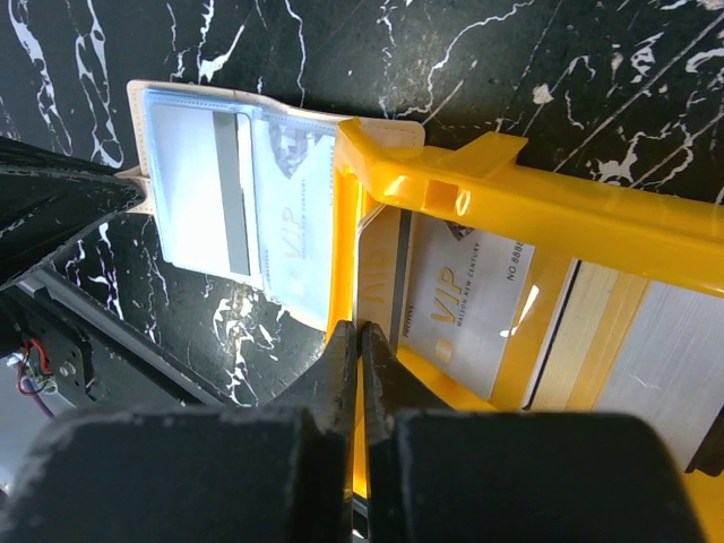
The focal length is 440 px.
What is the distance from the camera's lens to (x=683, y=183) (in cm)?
14.3

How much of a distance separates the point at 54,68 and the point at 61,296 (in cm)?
19.8

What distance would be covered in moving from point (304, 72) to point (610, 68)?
116 mm

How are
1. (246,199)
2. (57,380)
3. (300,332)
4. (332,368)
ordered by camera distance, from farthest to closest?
(57,380) > (300,332) > (246,199) > (332,368)

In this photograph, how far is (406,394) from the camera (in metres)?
0.085

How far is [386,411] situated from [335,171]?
0.104 m

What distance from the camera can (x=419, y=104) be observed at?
17.2cm

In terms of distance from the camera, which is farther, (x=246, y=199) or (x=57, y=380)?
(x=57, y=380)

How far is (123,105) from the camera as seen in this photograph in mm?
244

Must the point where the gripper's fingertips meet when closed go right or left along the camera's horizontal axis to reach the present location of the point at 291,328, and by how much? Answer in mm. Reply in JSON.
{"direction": "left", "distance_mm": 42}

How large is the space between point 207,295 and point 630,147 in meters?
0.238

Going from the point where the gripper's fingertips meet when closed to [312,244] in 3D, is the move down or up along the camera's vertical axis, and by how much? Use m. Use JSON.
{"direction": "up", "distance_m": 0.034}

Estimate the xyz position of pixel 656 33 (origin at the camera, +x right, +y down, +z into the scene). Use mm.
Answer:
(87, -73, 131)

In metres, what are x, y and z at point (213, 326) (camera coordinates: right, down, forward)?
(-0.101, 0.033, 0.291)

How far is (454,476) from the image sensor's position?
31 mm

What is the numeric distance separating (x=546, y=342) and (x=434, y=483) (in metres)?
0.141

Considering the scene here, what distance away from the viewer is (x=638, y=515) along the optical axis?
30 mm

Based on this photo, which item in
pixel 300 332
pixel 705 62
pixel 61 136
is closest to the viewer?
pixel 705 62

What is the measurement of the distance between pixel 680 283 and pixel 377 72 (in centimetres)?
13.4

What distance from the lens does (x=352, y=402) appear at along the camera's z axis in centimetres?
8.2

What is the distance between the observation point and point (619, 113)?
5.65 inches

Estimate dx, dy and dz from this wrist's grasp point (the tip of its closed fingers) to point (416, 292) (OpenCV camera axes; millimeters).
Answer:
(23, -13, 36)

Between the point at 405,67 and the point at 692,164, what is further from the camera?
the point at 405,67

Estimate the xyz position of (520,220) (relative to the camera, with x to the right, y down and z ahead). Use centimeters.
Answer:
(3.2, -1.2, 9.2)

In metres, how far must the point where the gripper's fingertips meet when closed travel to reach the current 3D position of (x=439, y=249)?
0.048

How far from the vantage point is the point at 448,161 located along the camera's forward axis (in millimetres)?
113
